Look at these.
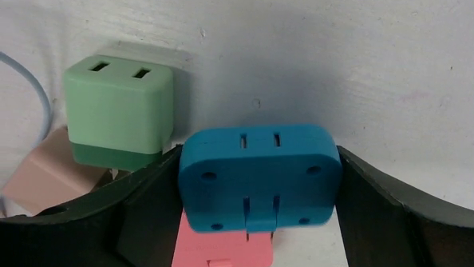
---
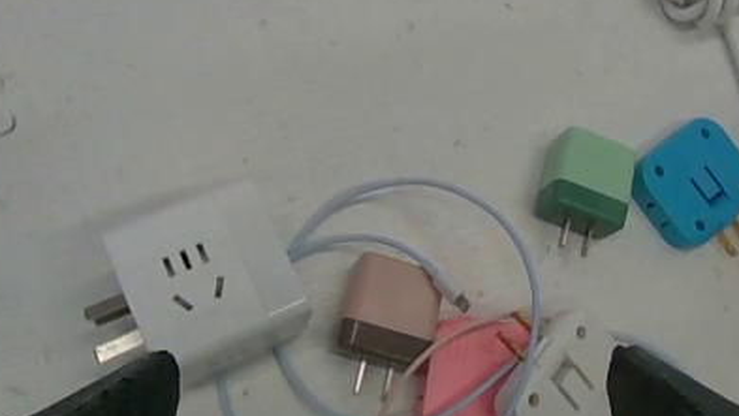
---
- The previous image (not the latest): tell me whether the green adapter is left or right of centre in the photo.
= left
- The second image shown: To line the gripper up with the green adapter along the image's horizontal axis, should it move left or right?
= right
